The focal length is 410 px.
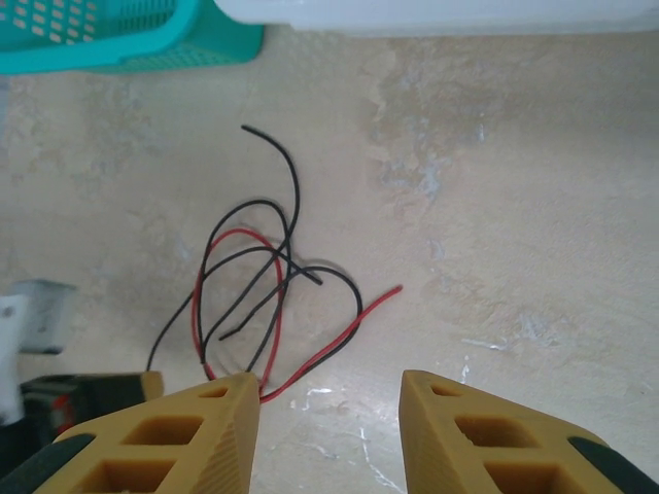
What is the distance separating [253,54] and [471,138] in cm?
18.3

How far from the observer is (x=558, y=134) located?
23.4 centimetres

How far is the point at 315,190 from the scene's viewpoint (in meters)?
0.304

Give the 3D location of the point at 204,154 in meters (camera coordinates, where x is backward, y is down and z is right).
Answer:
(-0.353, -0.078, -0.107)

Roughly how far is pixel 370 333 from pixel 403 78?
17.7 centimetres

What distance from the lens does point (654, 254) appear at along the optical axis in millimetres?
213

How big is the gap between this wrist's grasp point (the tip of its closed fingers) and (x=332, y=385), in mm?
213

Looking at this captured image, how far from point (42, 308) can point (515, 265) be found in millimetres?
277

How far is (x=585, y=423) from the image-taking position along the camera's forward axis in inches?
8.88

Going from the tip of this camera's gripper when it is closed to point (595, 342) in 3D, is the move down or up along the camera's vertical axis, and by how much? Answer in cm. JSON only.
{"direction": "down", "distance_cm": 2.1}

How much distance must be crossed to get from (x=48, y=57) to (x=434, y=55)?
0.264 meters

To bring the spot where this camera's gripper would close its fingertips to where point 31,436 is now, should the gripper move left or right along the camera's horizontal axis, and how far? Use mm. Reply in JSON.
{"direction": "left", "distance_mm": 160}

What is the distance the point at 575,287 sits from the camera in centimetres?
22.9

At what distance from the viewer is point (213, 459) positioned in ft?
0.205

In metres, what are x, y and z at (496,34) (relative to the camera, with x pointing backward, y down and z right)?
(-0.248, -0.130, 0.105)

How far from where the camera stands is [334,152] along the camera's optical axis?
0.976 ft

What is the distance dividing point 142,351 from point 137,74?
268mm

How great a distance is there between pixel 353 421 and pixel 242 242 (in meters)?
0.162

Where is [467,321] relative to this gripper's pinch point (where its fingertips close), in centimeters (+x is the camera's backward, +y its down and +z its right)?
(-16.0, 1.5, 8.8)

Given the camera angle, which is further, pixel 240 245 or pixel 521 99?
pixel 240 245

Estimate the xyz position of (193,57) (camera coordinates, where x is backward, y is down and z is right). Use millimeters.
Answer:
(-304, -142, -101)

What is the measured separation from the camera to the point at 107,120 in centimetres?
41.2

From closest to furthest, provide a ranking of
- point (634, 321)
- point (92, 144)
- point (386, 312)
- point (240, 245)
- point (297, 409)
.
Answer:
point (634, 321) → point (386, 312) → point (297, 409) → point (240, 245) → point (92, 144)

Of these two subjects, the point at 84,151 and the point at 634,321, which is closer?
the point at 634,321

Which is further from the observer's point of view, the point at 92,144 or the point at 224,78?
the point at 92,144

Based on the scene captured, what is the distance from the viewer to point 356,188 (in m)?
0.289

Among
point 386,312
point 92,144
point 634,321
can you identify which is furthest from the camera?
point 92,144
